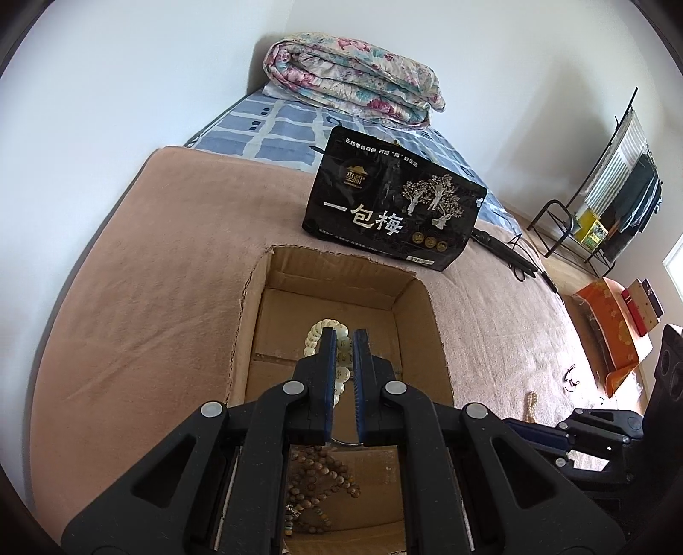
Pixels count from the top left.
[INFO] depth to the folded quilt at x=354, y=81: 82 centimeters
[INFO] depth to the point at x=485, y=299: 40 centimeters
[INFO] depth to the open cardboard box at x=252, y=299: 22 centimeters
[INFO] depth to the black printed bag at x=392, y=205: 34 centimeters
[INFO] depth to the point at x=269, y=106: 75 centimeters
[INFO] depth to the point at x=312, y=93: 84 centimeters
